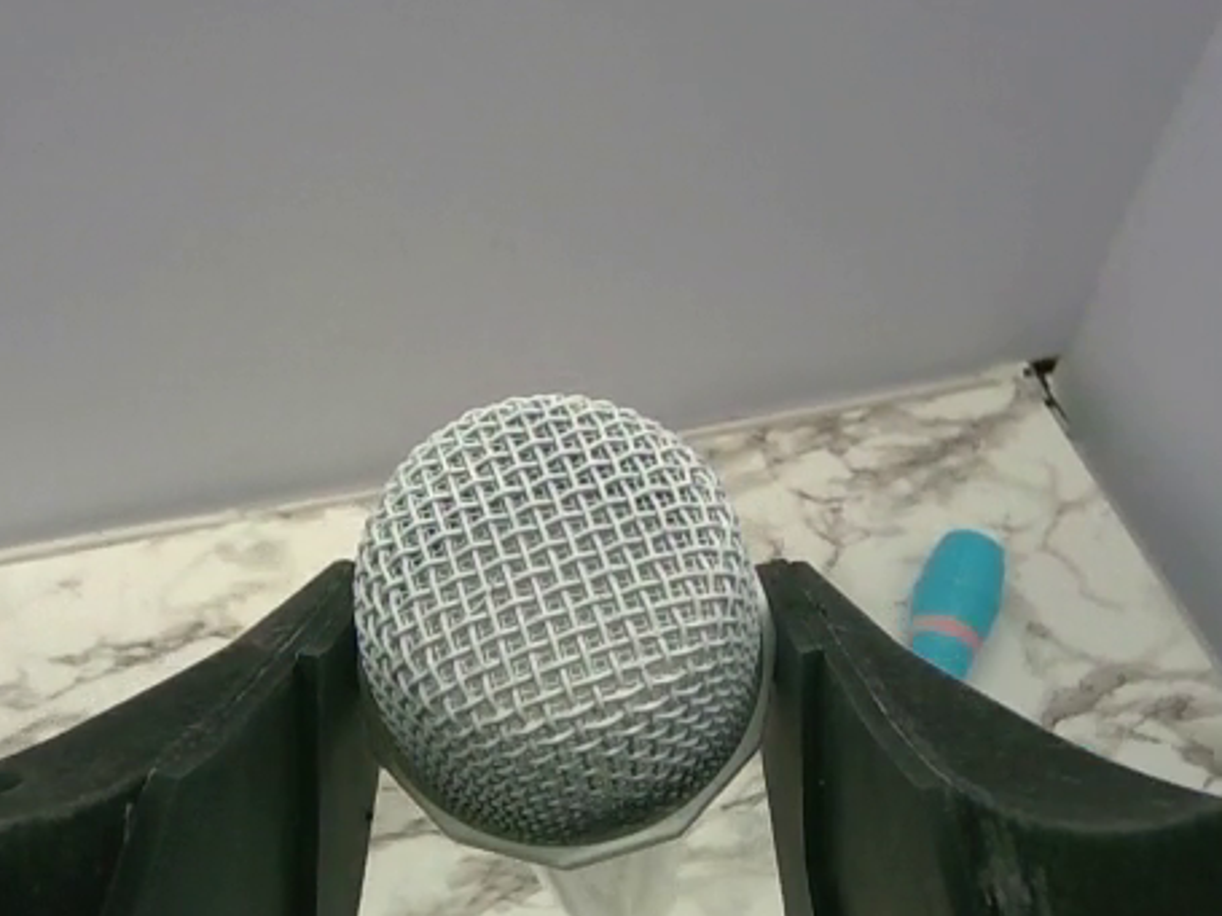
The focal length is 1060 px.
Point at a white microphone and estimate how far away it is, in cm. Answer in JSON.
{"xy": [562, 611], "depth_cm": 11.4}
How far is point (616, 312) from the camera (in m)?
0.60
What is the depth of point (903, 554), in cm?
62.5
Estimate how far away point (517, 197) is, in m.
0.53
